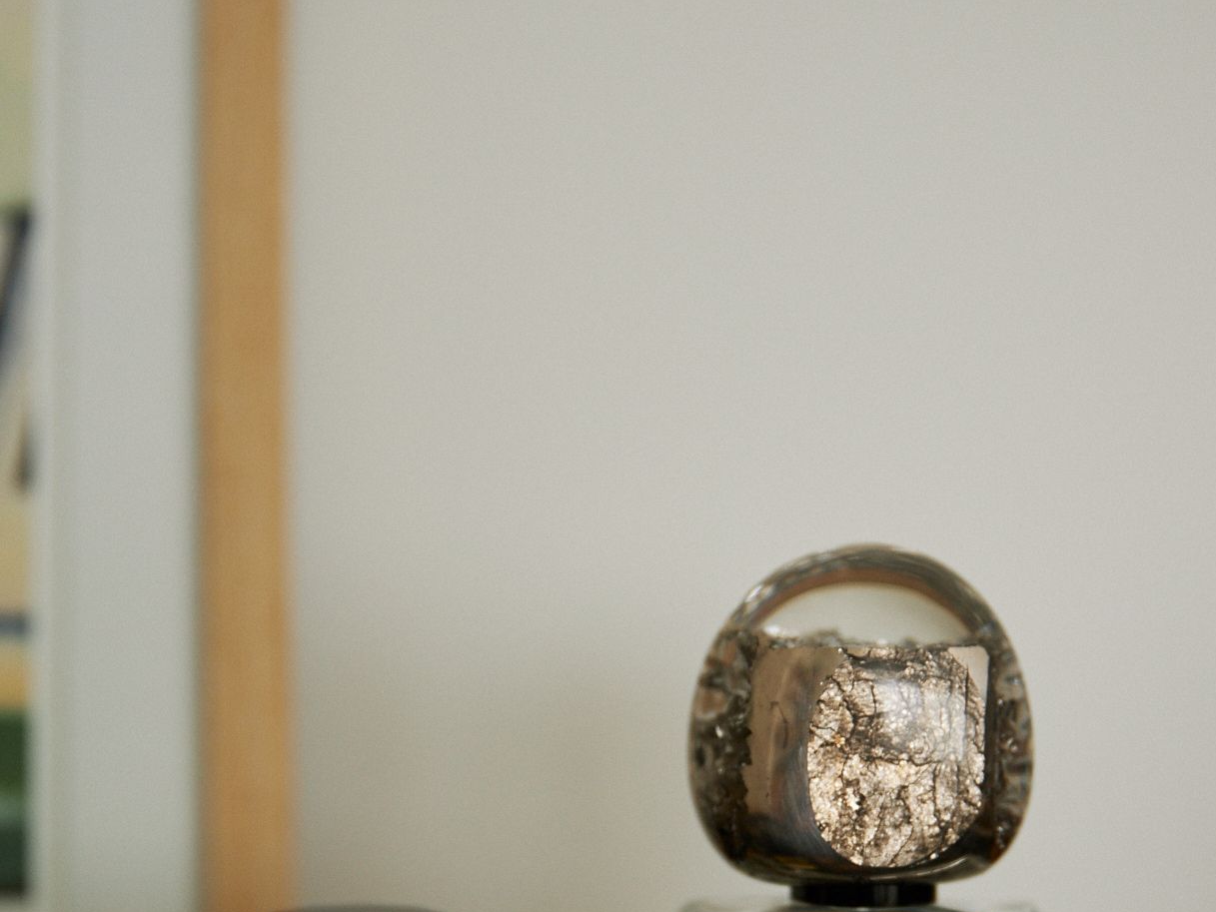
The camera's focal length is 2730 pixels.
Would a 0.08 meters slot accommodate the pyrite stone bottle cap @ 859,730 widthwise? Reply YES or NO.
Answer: YES
